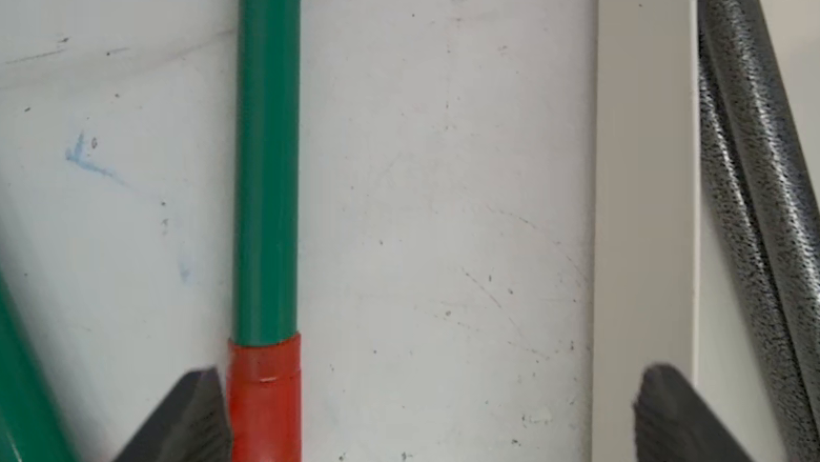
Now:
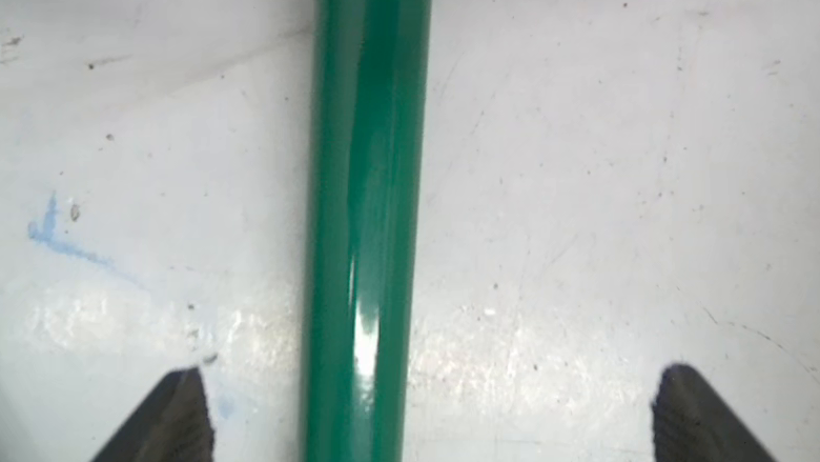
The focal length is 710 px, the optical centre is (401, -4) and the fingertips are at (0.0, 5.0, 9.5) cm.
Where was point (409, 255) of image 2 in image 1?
[295, 166]
